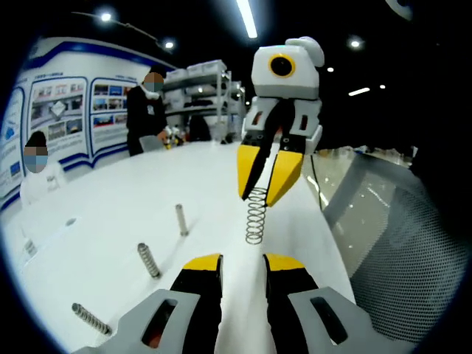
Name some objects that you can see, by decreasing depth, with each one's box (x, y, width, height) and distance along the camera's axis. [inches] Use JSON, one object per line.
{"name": "white storage bin", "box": [164, 89, 20, 11], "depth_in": 114.8}
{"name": "white storage bin", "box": [169, 97, 16, 12], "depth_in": 91.8}
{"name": "white storage bin", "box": [165, 69, 23, 12], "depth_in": 82.8}
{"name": "white storage bin", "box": [187, 63, 17, 14], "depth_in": 81.4}
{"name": "white storage bin", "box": [201, 60, 26, 14], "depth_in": 77.0}
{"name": "metal shelving rack", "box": [163, 70, 69, 52], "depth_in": 76.6}

